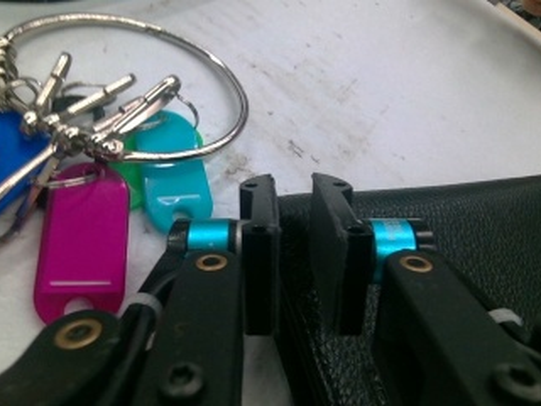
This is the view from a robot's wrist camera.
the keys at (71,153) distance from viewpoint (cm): 10.5
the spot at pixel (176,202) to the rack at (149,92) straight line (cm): Rack not visible.
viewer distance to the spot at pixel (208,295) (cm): 6.3
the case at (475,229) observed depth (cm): 15.0
